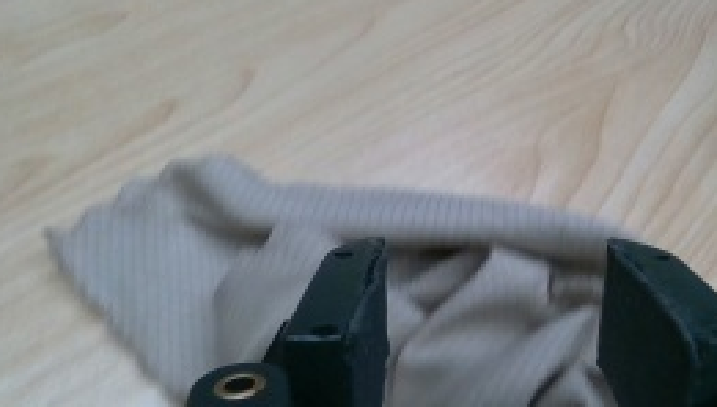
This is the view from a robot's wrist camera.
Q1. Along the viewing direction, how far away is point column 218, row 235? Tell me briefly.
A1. 19.9 cm or so.

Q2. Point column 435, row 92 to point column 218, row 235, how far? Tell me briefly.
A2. Around 10.8 cm, point to point.

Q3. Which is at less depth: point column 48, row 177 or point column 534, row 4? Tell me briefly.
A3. point column 48, row 177

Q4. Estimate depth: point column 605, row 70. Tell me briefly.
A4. Around 26.7 cm.

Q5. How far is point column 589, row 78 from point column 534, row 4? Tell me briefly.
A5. Just about 5.7 cm.

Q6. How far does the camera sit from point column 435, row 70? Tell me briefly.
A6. About 25.9 cm from the camera.

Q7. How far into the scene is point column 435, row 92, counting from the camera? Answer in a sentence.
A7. The camera is 25.1 cm from point column 435, row 92.

